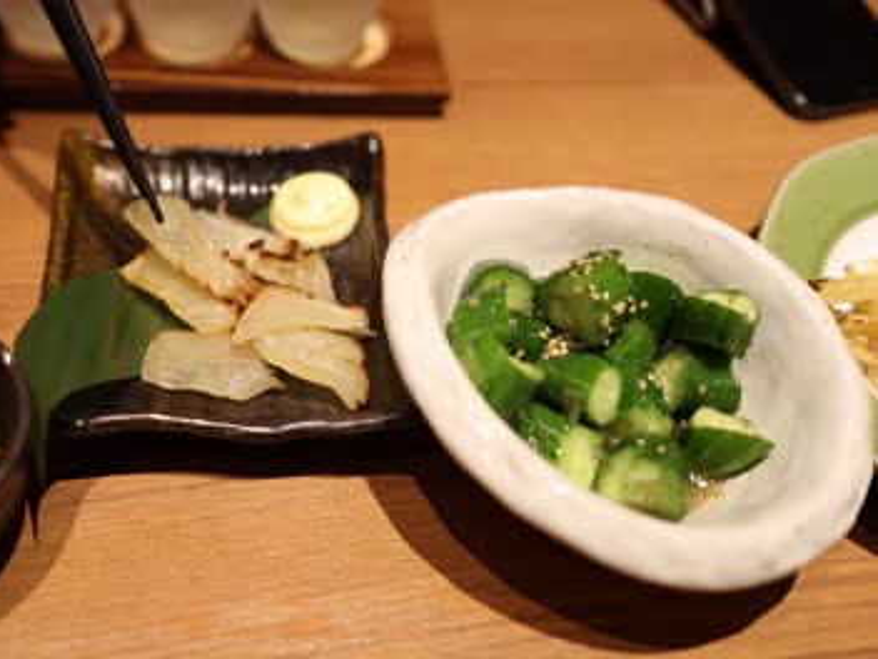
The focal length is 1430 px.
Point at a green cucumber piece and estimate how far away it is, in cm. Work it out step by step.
Location: (587, 298)
Edge pixels: (552, 325), (624, 268)
Span in pixels = √((624 − 552)² + (325 − 268)²) = 92 px
Real span ≈ 3.7 cm
Distance from the camera = focal length × real span / span in pixels = 1430 × 3.7 / 92 = 57.5 cm
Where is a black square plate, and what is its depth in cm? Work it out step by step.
Location: (243, 198)
Edge pixels: (58, 168), (417, 418)
Span in pixels = √((417 − 58)² + (418 − 168)²) = 437 px
Real span ≈ 20.3 cm
Distance from the camera = focal length × real span / span in pixels = 1430 × 20.3 / 437 = 66.4 cm
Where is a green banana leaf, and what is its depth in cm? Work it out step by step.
Location: (83, 345)
Edge pixels: (31, 448), (130, 288)
Span in pixels = √((130 − 31)² + (448 − 288)²) = 188 px
Real span ≈ 7.8 cm
Distance from the camera = focal length × real span / span in pixels = 1430 × 7.8 / 188 = 59.3 cm
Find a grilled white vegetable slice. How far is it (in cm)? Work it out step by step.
Location: (205, 365)
Edge pixels: (145, 353), (280, 383)
Span in pixels = √((280 − 145)² + (383 − 353)²) = 138 px
Real span ≈ 5.7 cm
Distance from the camera = focal length × real span / span in pixels = 1430 × 5.7 / 138 = 59.1 cm
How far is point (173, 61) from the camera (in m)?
0.77
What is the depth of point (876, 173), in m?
0.66
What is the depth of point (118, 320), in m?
0.61
